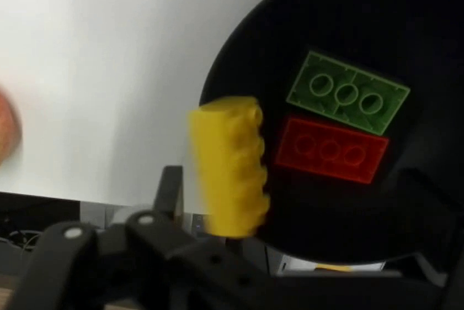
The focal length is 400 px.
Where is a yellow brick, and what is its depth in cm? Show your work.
Location: (225, 121)
Edge pixels: (197, 170), (261, 164)
Apparent size = √((261 - 197)² + (170 - 164)²) = 64 px
Real size ≈ 3.3 cm
Distance = focal length · real size / apparent size = 400 · 3.3 / 64 = 20.6 cm
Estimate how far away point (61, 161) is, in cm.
29.2
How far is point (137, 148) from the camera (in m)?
0.284
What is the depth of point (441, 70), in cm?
23.1
